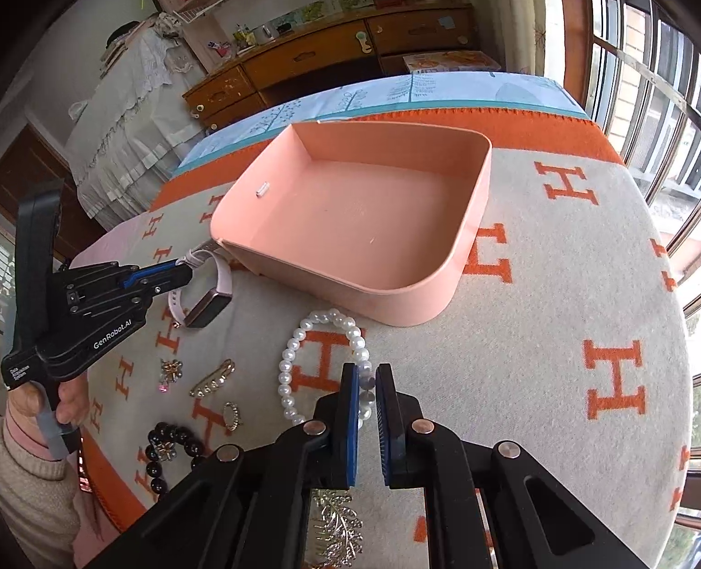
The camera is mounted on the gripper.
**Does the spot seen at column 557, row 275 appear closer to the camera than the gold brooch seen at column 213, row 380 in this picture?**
Yes

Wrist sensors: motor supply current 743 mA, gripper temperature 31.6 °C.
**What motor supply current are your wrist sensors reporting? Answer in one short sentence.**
The motor supply current is 743 mA.

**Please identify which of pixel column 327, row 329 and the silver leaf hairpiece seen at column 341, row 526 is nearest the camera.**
The silver leaf hairpiece seen at column 341, row 526

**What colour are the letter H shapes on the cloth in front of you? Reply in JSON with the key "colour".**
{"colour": "orange"}

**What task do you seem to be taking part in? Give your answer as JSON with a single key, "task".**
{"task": "tidying up jewellery and accessories, probably into the open container"}

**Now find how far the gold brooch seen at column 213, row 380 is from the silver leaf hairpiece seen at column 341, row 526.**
Roughly 133 mm

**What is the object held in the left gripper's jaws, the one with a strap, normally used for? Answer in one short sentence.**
It is normally worn on the wrist to tell the time.

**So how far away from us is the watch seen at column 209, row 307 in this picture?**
Roughly 199 mm

